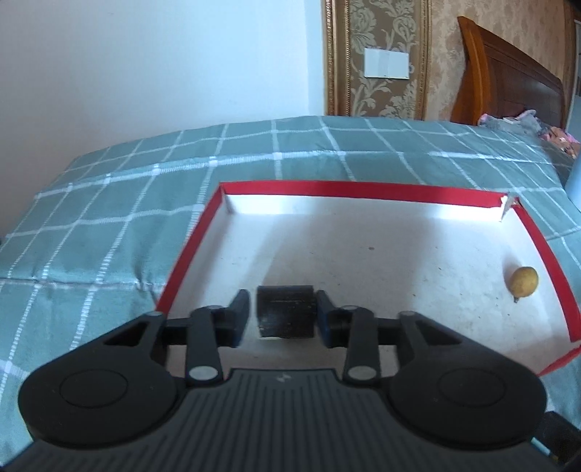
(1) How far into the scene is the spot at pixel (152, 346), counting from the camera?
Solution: 69 mm.
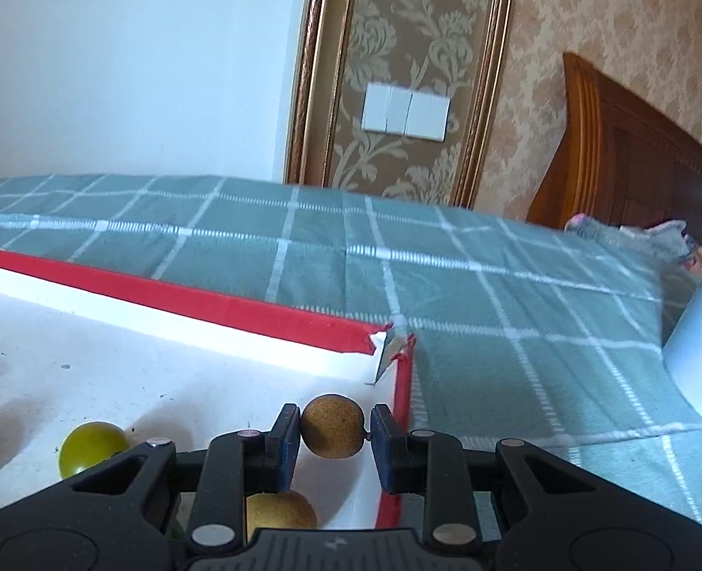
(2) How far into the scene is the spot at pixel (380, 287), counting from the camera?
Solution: 313 mm.
